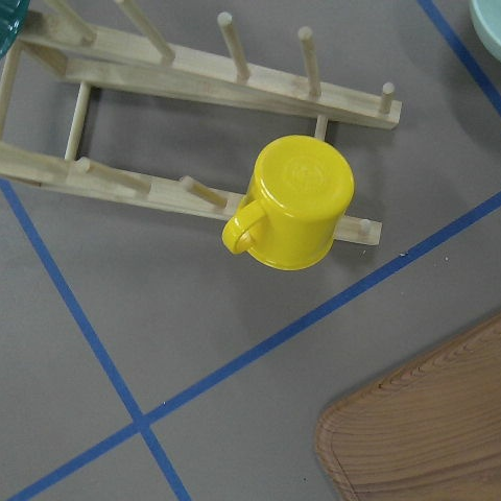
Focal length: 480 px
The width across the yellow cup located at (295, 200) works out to 6cm.
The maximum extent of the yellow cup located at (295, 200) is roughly 10cm.
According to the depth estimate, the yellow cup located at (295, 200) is 30cm from the camera.
